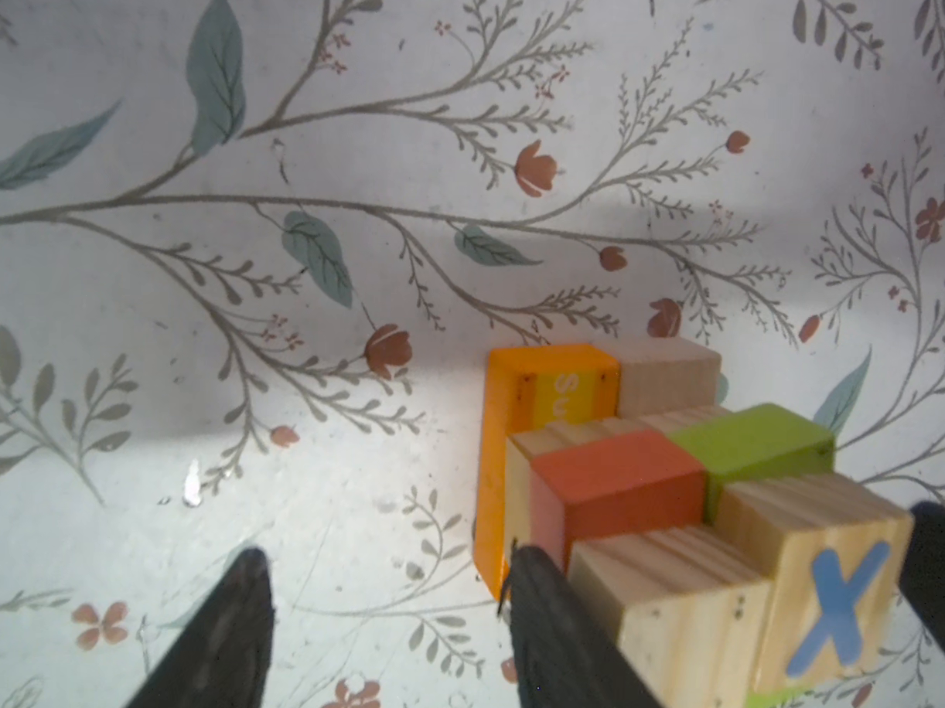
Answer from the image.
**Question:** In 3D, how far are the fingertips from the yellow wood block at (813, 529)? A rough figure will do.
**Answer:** 7 cm

